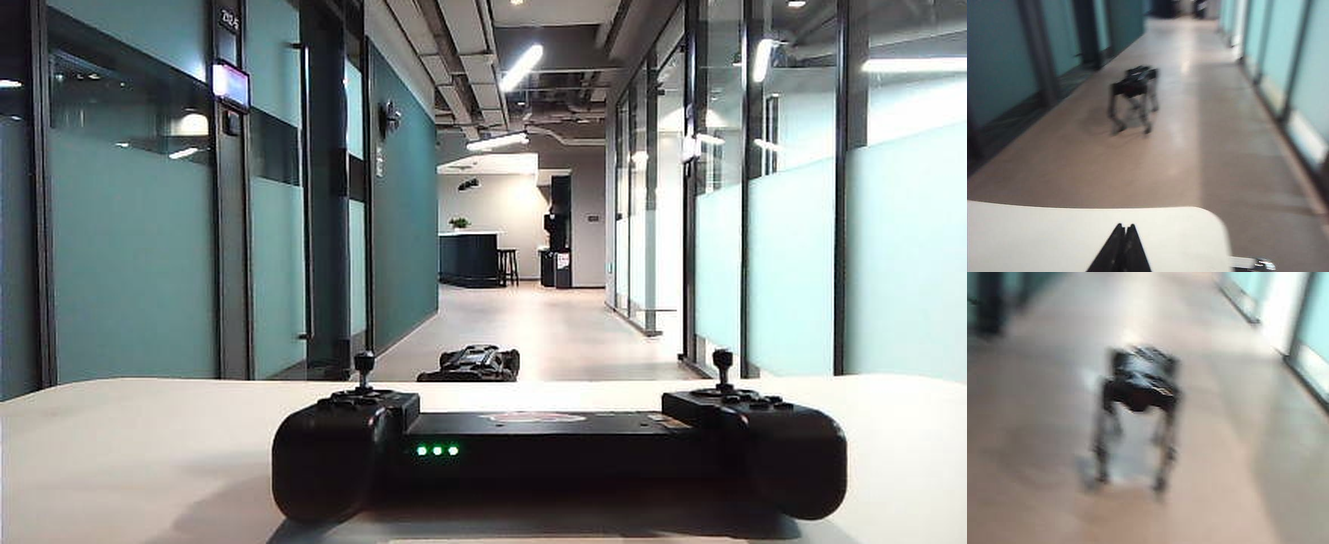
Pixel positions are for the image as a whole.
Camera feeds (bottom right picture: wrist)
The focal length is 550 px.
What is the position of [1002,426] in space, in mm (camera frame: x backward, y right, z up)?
(-2635, -672, -85)

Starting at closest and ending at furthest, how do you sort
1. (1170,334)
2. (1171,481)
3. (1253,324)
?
(1171,481), (1170,334), (1253,324)

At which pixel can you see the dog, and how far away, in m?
[1141,391], 2.113 m

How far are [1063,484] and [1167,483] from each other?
0.430 m

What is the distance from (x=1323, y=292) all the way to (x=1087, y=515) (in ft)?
8.687

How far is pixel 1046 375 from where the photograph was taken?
11.077 ft

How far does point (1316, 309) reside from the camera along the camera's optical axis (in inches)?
156.75

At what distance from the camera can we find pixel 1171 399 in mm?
2135

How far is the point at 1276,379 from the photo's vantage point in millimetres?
4097

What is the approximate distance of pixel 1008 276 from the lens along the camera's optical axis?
154.35 inches

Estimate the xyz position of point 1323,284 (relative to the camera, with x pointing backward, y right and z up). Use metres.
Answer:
(-3.899, 1.225, 0.855)

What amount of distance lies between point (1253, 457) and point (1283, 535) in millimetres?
694

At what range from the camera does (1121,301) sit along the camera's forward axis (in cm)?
555.3

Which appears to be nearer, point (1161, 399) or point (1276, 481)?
point (1161, 399)

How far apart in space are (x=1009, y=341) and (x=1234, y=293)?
3.289 meters

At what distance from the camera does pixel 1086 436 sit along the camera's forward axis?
264.9 cm

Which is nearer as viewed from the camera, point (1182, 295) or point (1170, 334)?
point (1170, 334)

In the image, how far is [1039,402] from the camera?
2965mm
